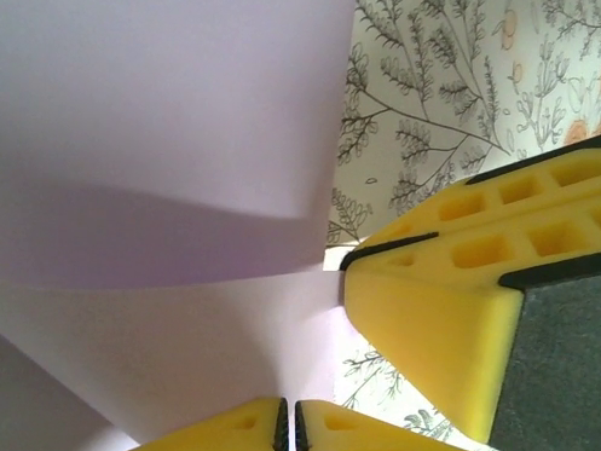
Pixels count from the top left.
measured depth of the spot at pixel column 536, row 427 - 3.3 in.
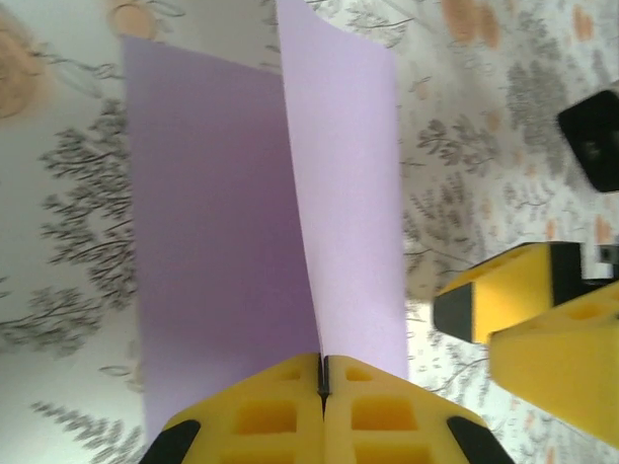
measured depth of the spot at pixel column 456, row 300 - 7.2 in.
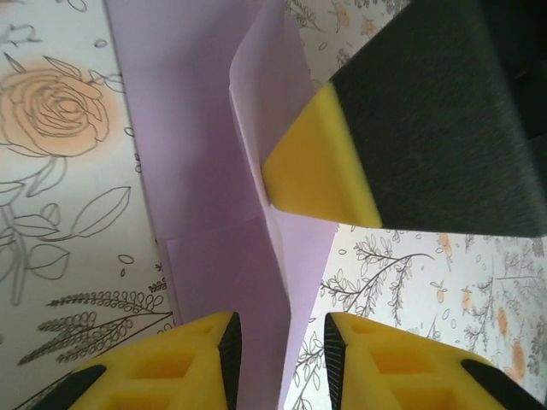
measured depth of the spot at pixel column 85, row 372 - 2.5 in.
